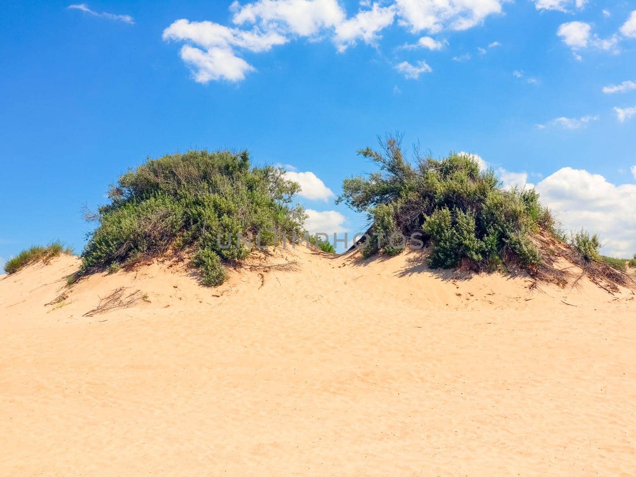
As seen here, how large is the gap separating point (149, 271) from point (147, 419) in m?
7.61

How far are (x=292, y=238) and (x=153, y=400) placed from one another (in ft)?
34.2

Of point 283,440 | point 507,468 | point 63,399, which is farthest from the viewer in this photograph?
point 63,399

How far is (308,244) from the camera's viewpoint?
63.3 ft

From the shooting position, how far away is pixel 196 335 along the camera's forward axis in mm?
10855

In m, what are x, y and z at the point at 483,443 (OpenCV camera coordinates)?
(2.17, 2.68, 6.16)

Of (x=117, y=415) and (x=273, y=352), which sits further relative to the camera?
(x=273, y=352)

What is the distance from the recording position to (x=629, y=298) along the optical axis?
12.4 metres

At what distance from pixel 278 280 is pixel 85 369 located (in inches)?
241

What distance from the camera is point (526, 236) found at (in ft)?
44.6

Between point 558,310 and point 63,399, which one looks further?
point 558,310

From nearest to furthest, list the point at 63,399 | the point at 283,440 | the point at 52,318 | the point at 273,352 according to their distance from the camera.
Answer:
the point at 283,440 → the point at 63,399 → the point at 273,352 → the point at 52,318

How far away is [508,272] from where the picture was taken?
13.4 metres

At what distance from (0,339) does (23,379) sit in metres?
2.88

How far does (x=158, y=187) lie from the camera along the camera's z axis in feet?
57.8

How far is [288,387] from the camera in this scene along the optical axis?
8516 mm

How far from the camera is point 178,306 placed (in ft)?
41.9

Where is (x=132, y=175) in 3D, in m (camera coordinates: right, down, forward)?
(-7.05, -2.42, 17.98)

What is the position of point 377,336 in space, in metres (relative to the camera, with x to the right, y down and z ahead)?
(1.34, 2.19, 10.54)

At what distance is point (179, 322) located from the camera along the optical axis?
1160cm

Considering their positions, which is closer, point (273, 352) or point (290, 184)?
point (273, 352)

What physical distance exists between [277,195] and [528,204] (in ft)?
30.7

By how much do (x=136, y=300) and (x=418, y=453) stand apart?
9557 mm
